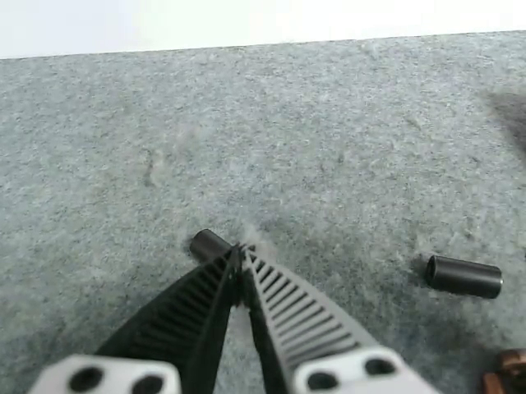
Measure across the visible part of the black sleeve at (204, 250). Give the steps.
True span ~ 1.9 cm
Endpoints: (196, 259), (219, 236)
Span in pixels = sqrt((219 - 196)**2 + (259 - 236)**2) = 33 px
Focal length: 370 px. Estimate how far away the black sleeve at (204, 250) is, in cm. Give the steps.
Depth = focal length * true span / span in pixels = 370 * 1.9 / 33 = 21.3 cm
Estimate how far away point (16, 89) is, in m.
0.371
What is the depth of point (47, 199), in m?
0.264
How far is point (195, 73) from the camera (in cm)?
37.6
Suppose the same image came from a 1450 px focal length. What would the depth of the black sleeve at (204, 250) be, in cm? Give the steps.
Depth = focal length * true span / span in pixels = 1450 * 1.9 / 33 = 83.5 cm
